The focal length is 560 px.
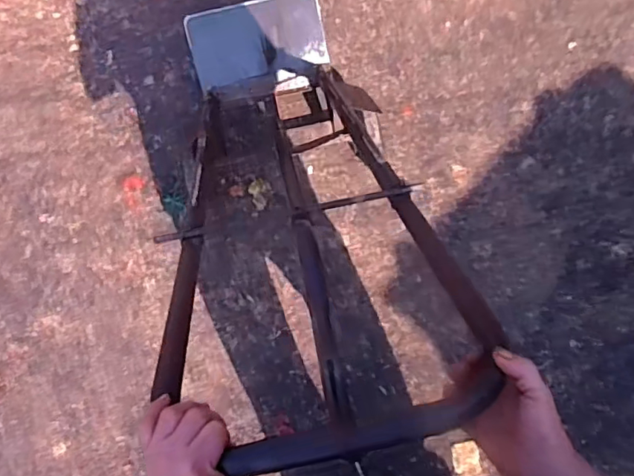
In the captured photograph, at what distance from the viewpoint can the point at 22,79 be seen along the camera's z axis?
1815 mm

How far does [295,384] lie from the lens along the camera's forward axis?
145.1 centimetres

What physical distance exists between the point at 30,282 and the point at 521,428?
57.39 inches

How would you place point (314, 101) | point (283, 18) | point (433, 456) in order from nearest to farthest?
point (433, 456) < point (283, 18) < point (314, 101)

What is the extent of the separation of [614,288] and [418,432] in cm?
123.0

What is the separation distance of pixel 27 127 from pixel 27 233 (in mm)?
369

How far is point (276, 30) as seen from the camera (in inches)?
61.51

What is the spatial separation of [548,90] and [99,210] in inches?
54.72

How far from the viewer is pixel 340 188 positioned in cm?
162.4

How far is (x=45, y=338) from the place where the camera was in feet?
4.97

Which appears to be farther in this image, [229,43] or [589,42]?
[589,42]

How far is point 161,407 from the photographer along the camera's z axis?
54.9 cm

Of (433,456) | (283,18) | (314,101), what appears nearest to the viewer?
(433,456)

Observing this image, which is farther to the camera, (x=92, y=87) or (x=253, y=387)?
(x=92, y=87)

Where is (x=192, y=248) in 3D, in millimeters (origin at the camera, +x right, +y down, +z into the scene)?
(-194, 17, 875)

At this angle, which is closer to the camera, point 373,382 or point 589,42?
point 373,382

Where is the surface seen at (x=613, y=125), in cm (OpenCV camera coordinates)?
(90.7, -34.5, 173.1)

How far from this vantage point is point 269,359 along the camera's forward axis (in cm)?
148.2

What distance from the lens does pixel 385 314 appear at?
151.8cm

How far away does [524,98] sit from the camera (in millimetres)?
1723

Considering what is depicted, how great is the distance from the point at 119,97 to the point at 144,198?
0.37 metres

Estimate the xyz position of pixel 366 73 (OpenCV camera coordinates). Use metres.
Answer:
(0.154, -0.521, 1.776)

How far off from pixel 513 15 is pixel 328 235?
960mm
